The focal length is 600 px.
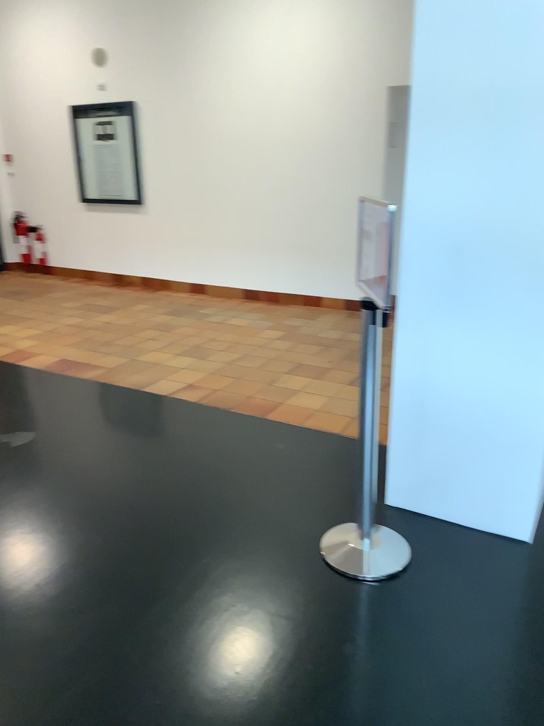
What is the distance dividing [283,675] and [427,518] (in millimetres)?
1077

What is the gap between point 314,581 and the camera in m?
2.26

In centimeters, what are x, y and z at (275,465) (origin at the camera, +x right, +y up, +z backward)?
(2, -57, -311)

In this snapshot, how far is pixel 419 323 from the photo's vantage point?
7.98 feet

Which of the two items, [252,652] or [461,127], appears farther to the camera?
[461,127]

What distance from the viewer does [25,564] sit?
2.35 metres

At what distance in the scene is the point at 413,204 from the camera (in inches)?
90.9

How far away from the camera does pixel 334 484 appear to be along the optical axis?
294 centimetres

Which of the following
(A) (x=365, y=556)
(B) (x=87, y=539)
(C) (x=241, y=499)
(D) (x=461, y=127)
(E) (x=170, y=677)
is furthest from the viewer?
(C) (x=241, y=499)

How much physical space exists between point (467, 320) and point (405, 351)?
290 mm

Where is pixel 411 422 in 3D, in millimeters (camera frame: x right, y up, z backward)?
(600, -289, -2580)

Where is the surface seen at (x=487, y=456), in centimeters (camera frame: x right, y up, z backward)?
(88, -41, -244)

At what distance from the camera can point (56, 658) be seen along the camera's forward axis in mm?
1913

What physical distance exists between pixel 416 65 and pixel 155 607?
7.08 feet

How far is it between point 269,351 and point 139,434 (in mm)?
1680

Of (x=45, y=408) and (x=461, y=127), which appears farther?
(x=45, y=408)

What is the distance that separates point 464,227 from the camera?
2.24 metres

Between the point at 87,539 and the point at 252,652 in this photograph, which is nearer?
the point at 252,652

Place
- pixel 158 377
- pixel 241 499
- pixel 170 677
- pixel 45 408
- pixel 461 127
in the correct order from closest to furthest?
pixel 170 677
pixel 461 127
pixel 241 499
pixel 45 408
pixel 158 377

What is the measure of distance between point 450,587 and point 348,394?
1.90m

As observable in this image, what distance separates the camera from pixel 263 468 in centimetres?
308

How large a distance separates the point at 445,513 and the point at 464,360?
71 cm

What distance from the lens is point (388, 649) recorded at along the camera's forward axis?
1931mm
